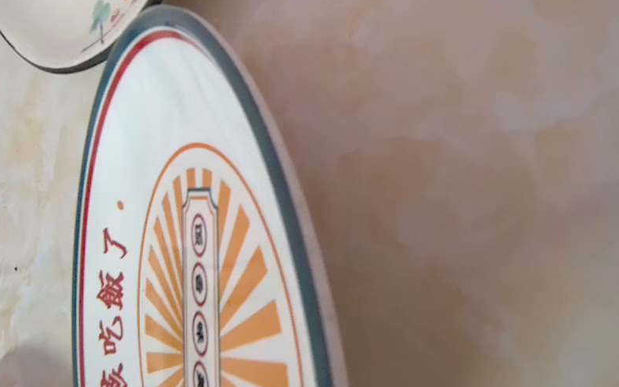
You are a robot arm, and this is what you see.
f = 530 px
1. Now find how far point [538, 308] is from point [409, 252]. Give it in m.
0.036 metres
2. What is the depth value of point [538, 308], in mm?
125 millimetres
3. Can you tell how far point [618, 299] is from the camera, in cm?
11.4 centimetres
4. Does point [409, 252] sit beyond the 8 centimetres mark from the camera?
Yes
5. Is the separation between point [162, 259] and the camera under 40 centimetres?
Yes
